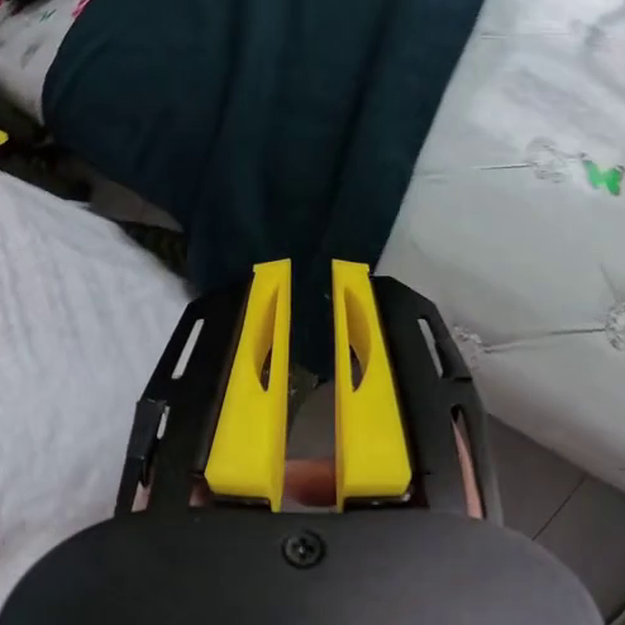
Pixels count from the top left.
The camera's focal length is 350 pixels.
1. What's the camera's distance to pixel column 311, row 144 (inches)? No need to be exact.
8 in
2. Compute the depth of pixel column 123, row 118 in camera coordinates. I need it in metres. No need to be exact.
0.25 m
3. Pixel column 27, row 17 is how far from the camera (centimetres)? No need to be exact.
33 cm
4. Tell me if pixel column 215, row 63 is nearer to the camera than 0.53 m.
Yes
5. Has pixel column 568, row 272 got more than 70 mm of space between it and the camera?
Yes
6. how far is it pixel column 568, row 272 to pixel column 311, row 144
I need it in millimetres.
171 mm
